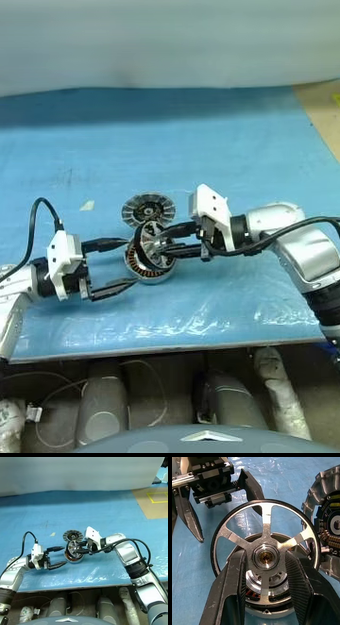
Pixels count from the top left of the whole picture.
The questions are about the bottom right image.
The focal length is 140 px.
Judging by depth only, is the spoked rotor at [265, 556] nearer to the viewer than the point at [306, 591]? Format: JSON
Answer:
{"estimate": false}
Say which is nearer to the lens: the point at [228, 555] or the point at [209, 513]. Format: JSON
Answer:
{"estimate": "point at [228, 555]"}
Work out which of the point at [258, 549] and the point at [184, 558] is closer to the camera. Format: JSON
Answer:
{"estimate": "point at [258, 549]"}
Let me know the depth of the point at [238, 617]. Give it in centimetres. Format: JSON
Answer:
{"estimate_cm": 6.4}
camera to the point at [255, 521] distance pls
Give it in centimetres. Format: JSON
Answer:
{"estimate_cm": 22.6}
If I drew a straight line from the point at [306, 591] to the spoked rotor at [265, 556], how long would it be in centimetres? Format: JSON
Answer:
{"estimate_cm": 4.0}
